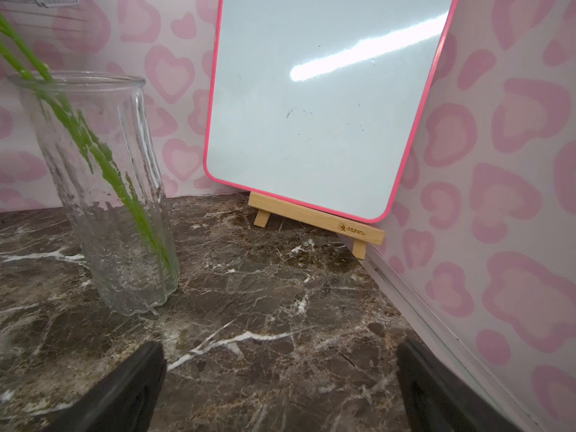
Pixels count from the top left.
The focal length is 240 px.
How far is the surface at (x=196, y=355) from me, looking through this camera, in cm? The surface at (x=196, y=355) sits about 21.2 centimetres away.
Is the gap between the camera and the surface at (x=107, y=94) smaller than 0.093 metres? No
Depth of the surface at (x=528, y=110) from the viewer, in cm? Estimated at 24.1 centimetres.
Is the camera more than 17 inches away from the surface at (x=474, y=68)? No
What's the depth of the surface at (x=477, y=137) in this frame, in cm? 28.2 centimetres from the camera.
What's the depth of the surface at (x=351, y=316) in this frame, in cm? 26.3 centimetres or so.
